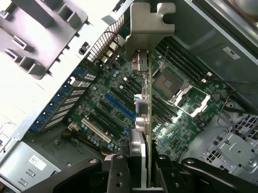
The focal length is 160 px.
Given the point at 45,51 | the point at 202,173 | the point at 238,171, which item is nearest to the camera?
the point at 202,173

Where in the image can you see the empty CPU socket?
[168, 82]

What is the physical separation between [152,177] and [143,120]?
0.04 metres

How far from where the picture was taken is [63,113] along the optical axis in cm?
35.5

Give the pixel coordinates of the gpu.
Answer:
(148, 100)

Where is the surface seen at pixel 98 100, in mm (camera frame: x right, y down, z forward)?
(-72, 4, 388)

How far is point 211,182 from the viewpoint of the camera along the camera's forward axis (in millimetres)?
86

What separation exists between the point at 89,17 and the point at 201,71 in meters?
0.31

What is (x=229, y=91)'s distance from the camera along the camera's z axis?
0.39m

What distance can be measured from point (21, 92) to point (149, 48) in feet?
1.35

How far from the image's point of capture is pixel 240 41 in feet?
0.78

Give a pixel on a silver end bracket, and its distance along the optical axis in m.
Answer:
(148, 33), 0.090 m

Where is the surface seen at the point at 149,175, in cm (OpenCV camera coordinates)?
(1.5, 5.4, 11.0)

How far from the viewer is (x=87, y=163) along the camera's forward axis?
0.10m

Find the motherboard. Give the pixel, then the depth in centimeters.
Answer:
(120, 121), 39.2 centimeters

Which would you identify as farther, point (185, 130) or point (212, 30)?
point (185, 130)

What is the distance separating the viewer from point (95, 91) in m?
0.39

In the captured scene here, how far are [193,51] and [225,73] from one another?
0.287 ft

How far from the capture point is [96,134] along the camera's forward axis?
0.39 meters

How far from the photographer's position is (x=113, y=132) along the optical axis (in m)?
0.39

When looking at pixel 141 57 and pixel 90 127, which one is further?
pixel 90 127
